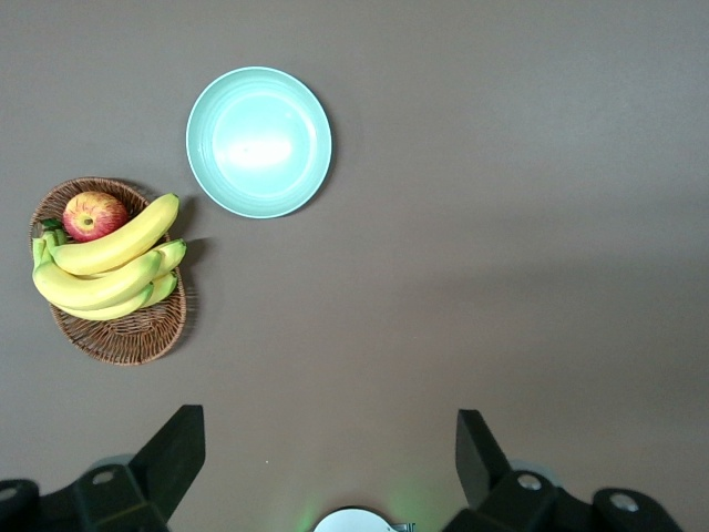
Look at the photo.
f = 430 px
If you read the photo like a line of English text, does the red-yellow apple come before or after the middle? before
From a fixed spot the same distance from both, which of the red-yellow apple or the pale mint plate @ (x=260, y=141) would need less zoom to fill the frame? the pale mint plate
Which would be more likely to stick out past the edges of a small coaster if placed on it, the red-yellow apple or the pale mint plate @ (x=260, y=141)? the pale mint plate
